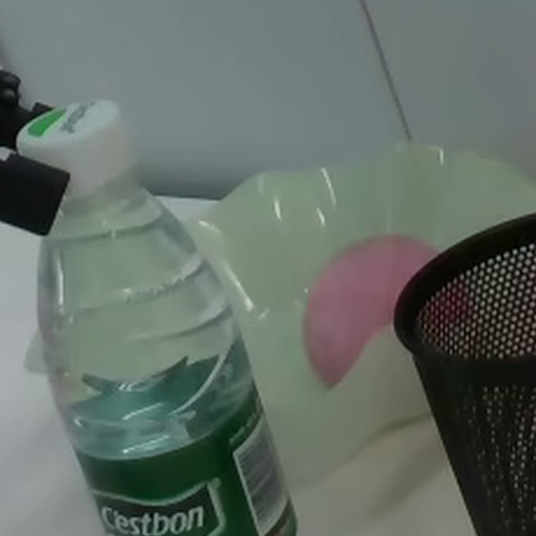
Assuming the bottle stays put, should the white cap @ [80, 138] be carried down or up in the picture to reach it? down
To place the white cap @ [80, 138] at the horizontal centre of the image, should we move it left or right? right
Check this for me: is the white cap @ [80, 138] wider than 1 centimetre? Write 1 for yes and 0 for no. 1
